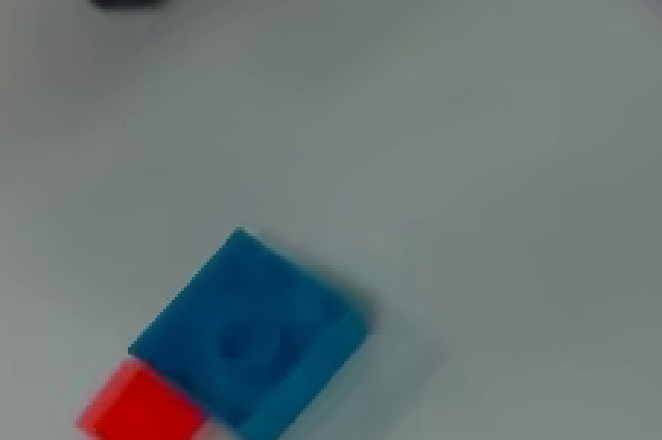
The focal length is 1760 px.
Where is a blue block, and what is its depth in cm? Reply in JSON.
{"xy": [258, 330], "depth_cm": 32.4}
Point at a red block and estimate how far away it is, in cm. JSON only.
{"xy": [141, 418], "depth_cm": 32.2}
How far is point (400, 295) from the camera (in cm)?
32.9
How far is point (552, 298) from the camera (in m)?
0.32
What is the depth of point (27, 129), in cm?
38.0
